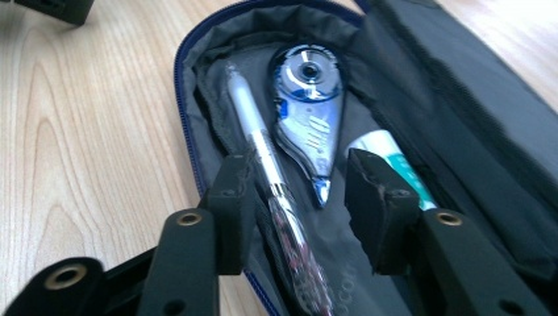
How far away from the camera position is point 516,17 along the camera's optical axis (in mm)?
239

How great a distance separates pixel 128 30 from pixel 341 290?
22.2 cm

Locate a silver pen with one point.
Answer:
[259, 149]

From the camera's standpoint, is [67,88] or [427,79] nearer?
[427,79]

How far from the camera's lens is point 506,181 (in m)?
0.119

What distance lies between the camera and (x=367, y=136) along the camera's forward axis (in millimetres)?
139

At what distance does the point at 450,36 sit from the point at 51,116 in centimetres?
25.0

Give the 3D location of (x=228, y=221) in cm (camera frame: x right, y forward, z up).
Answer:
(-1.3, 7.4, -1.6)

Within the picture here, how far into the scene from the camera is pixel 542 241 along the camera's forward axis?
114 millimetres

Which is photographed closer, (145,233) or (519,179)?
(519,179)

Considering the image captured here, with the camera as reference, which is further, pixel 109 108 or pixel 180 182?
pixel 109 108

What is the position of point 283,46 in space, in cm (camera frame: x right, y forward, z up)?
(0.4, 18.1, 7.1)

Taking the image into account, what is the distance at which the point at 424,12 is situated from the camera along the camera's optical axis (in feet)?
0.611

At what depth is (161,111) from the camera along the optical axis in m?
0.176

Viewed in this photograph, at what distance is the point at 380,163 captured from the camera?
9.0 centimetres

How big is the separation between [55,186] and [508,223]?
221 millimetres

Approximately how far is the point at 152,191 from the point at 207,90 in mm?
61

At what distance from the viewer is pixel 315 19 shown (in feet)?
0.590
